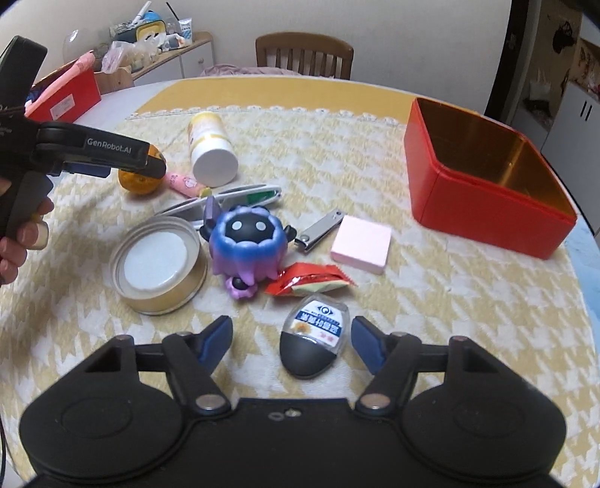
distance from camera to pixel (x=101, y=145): 14.2 centimetres
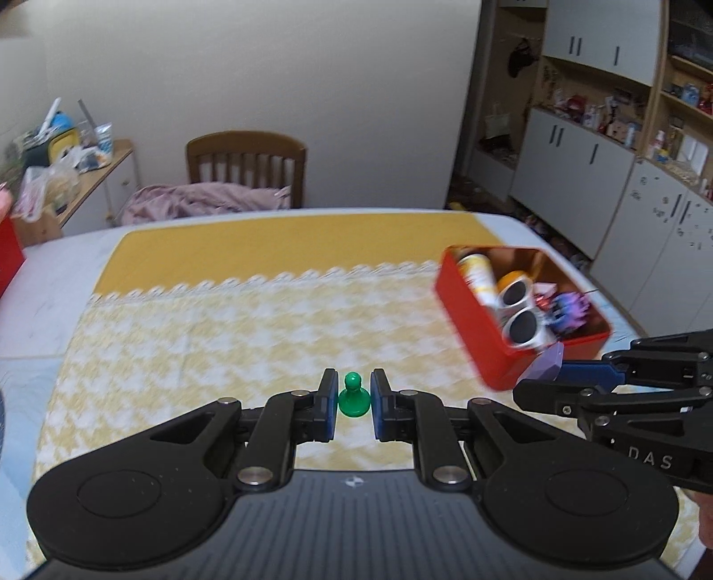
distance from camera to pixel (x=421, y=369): 33.8 centimetres
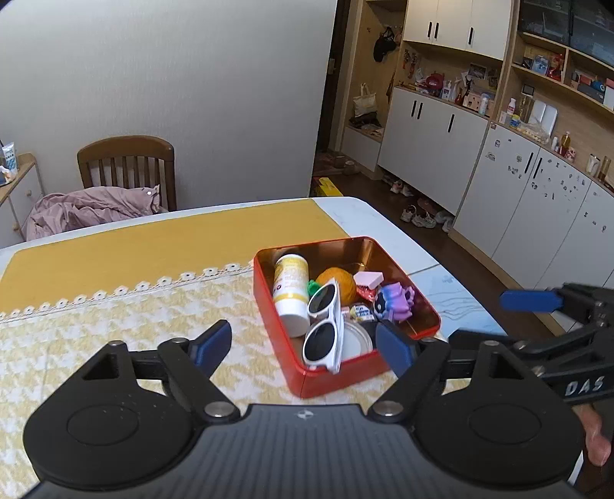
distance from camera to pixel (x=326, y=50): 104.5 centimetres
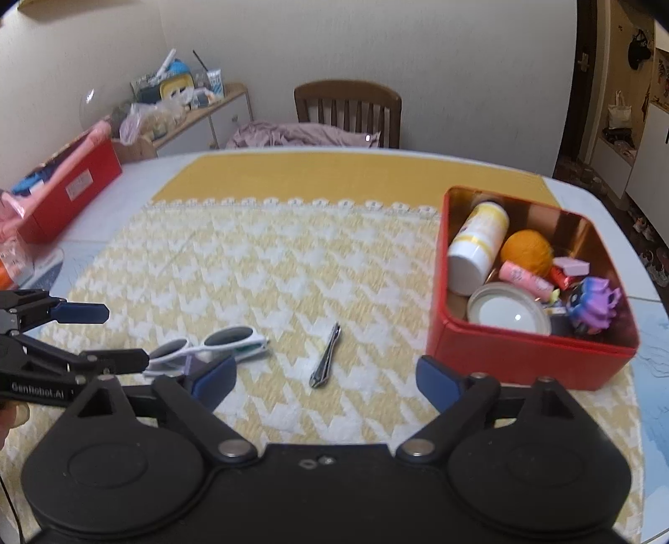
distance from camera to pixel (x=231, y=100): 96.6 centimetres
